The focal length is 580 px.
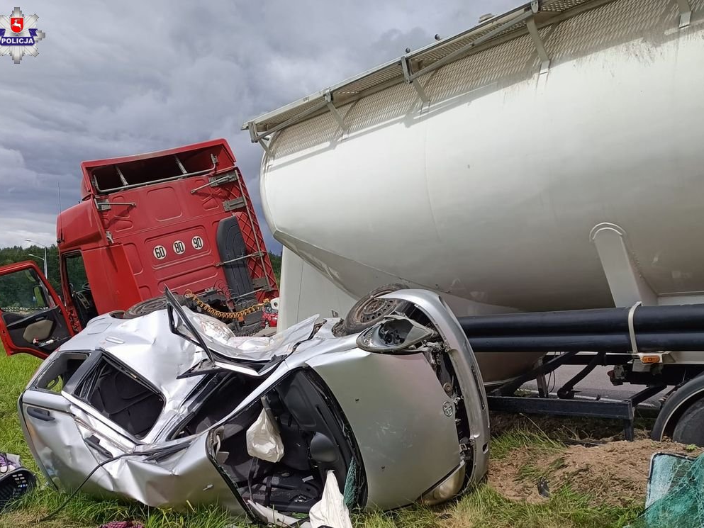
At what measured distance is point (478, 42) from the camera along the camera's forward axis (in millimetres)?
3660

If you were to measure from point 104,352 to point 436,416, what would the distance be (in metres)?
2.36

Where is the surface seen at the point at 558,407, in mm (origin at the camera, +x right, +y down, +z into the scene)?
(1294, 903, 3649)

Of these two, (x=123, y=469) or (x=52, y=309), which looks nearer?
(x=123, y=469)

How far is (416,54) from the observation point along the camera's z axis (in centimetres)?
394

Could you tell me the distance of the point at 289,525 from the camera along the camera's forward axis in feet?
10.3

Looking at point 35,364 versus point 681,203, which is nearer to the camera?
point 681,203

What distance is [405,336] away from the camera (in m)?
3.06

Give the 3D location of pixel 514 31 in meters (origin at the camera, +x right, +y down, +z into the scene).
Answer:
(1.01, -1.44, 3.61)

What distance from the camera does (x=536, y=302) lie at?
13.2 ft

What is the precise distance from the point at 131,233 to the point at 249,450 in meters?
5.07

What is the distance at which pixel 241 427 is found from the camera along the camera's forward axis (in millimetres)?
3413

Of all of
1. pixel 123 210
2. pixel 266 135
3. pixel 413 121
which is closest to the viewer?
pixel 413 121

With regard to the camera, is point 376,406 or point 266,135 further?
point 266,135

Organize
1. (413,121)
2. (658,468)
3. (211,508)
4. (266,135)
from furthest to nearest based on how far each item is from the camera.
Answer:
1. (266,135)
2. (413,121)
3. (211,508)
4. (658,468)

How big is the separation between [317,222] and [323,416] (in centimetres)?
184

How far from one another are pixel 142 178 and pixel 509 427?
6466mm

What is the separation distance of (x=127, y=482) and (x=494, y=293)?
8.56 feet

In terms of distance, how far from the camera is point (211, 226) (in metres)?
8.09

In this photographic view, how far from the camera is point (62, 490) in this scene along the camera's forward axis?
12.3 ft

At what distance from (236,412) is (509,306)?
2057mm

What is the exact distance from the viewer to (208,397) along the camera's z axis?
376 cm

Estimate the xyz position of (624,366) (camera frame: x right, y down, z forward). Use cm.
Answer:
(180, 68, 384)
